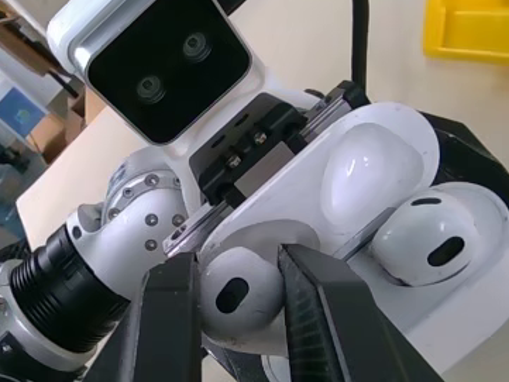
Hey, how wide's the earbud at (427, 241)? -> ~21 millimeters
